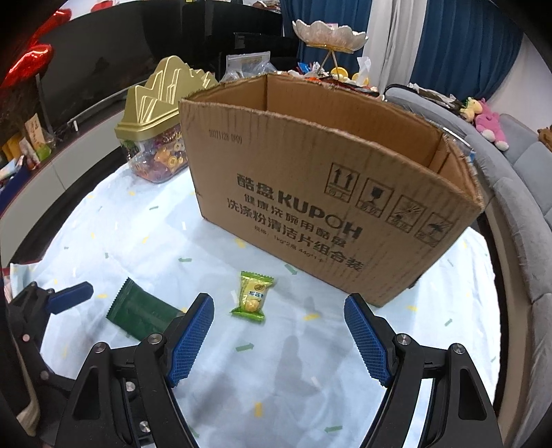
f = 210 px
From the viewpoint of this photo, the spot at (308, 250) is 7.2 inches away.
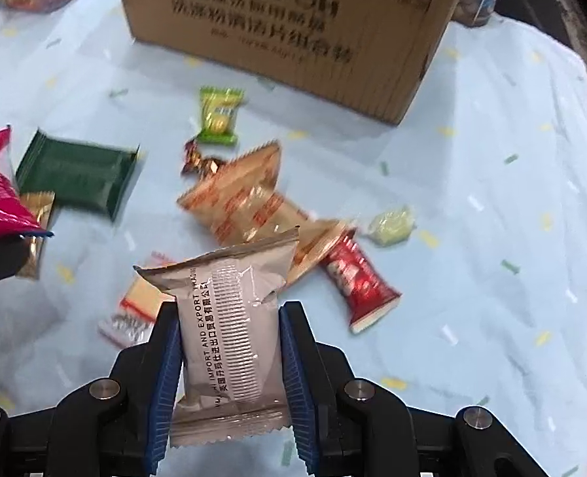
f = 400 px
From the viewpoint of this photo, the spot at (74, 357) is 8.0 inches away.
